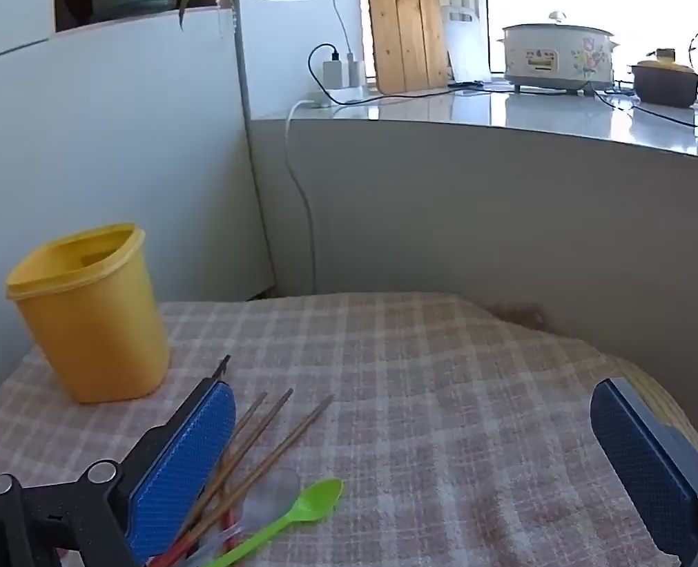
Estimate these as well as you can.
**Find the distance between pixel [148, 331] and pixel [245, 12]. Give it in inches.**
Approx. 21 in.

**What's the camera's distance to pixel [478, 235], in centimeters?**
Approx. 46 cm.

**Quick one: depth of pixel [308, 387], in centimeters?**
Approx. 37 cm.

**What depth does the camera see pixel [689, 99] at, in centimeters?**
Approx. 60 cm.

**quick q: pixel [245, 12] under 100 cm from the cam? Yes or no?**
Yes.

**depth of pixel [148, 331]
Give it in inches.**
Approx. 15 in.

